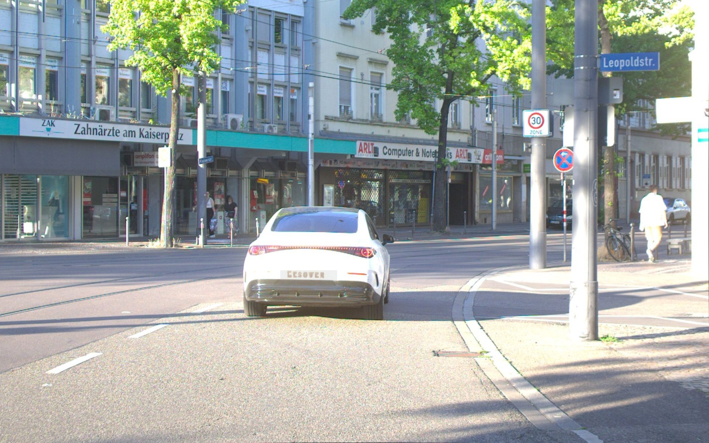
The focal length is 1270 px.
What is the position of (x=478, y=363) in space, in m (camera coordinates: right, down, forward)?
(1.25, 1.45, 12.61)

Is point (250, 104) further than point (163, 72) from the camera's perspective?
Yes

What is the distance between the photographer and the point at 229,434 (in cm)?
832

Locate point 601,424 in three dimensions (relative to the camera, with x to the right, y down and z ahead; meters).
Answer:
(1.77, 1.47, 9.00)

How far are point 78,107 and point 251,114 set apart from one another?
936 centimetres

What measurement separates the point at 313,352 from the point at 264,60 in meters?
40.0

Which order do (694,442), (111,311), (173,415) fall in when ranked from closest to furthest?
1. (694,442)
2. (173,415)
3. (111,311)

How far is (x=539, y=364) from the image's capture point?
12.6m

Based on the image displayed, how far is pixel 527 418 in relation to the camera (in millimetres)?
9241

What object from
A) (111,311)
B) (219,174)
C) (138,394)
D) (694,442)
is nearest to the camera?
(694,442)

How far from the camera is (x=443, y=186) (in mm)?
63923

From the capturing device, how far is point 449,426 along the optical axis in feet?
28.8

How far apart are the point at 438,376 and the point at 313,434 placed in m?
3.26

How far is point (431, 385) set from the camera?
10.8 m

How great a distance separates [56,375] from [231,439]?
3.52 metres

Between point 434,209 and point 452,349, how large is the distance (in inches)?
1981

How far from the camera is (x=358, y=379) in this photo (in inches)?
439

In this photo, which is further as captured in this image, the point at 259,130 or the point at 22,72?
the point at 259,130

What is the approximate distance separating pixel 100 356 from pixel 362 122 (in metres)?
45.5

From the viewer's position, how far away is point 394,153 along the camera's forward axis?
56.2 meters

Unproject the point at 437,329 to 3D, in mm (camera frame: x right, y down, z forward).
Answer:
(1065, 1392, 15805)

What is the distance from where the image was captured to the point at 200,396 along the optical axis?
1000 cm

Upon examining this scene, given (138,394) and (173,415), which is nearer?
(173,415)
